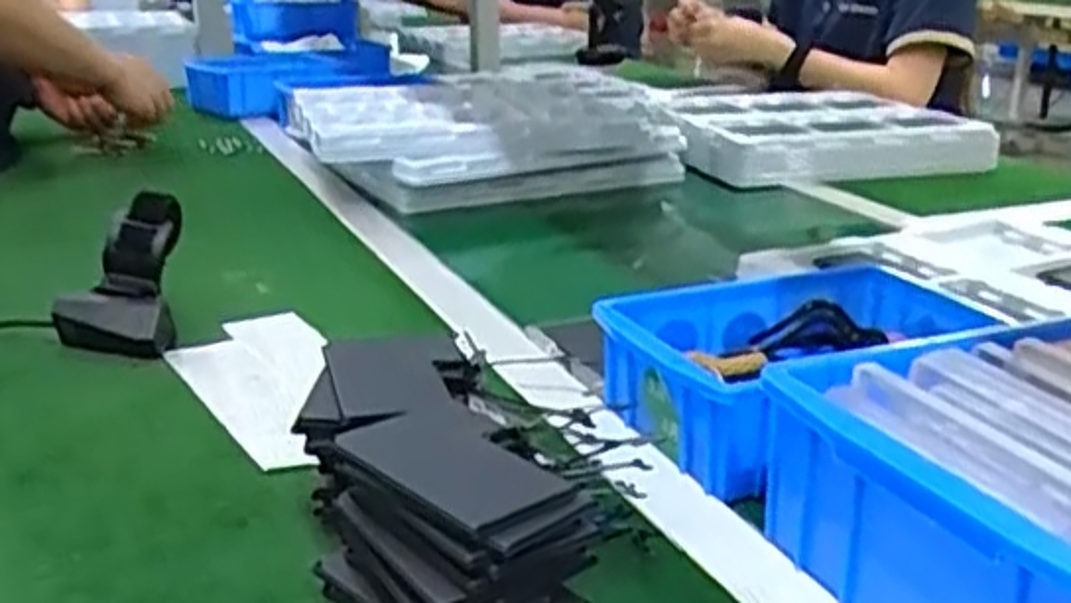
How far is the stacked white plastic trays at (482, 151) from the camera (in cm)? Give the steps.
Edge pixels: (315, 156), (664, 120)
True span ≈ 36.9 cm
Apparent span = √((664 − 315)² + (156 − 120)²) = 351 px
Focal length ≈ 1110 px
Depth = focal length × true span ÷ apparent span = 1110 × 36.9 ÷ 351 = 116.7 cm
